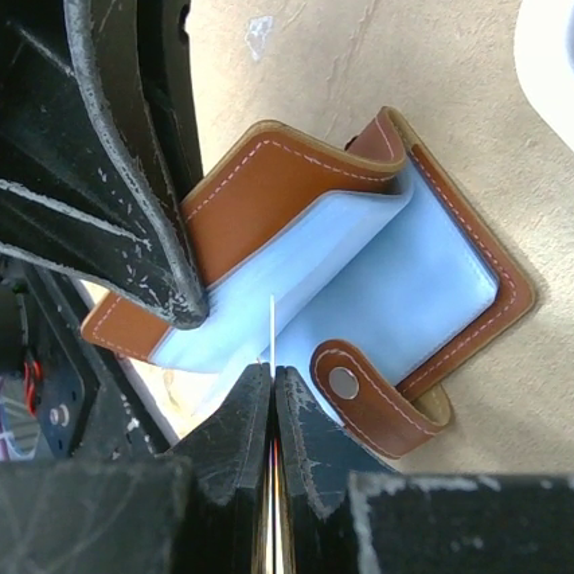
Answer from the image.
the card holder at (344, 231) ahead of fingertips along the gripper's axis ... 3.2 cm
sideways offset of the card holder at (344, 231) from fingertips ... right by 1.8 cm
